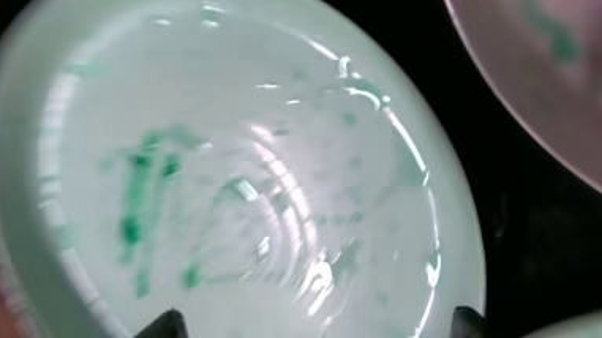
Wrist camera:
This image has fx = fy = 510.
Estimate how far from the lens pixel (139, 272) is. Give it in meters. About 0.206 meters
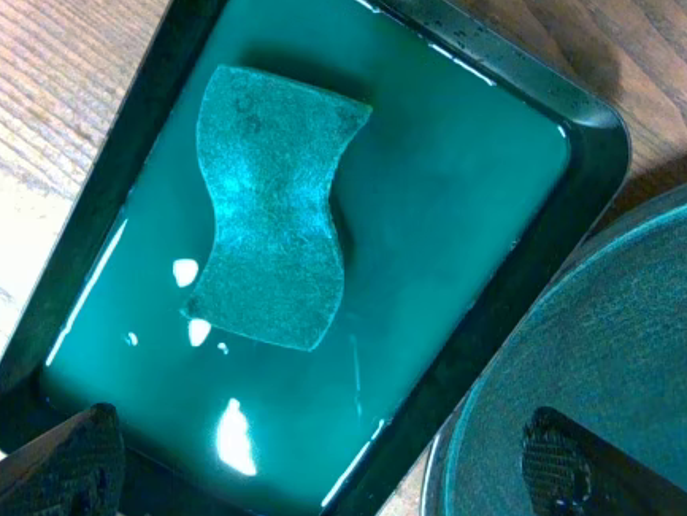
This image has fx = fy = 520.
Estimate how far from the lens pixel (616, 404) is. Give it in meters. About 0.274 meters
